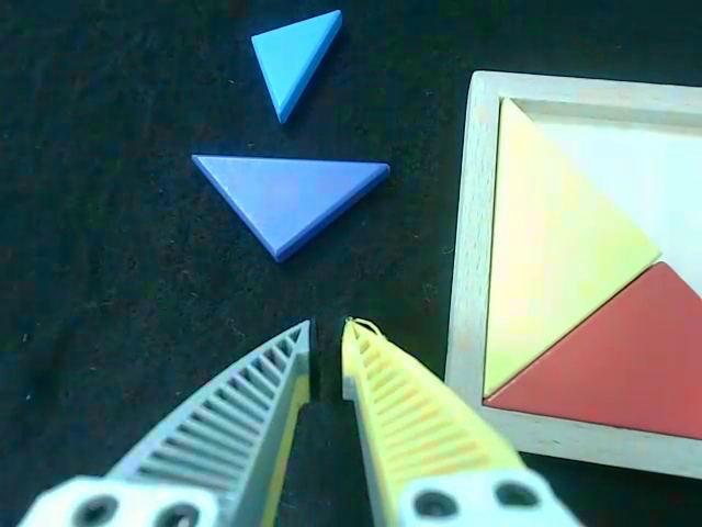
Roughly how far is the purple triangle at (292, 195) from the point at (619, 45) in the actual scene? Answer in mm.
~126 mm
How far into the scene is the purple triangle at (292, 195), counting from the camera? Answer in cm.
I'd say 15.7 cm.
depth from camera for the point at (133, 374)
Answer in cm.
Around 15.4 cm.
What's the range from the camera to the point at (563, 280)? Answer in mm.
149 mm.
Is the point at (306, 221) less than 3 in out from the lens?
no
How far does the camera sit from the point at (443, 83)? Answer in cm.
17.5 cm from the camera.
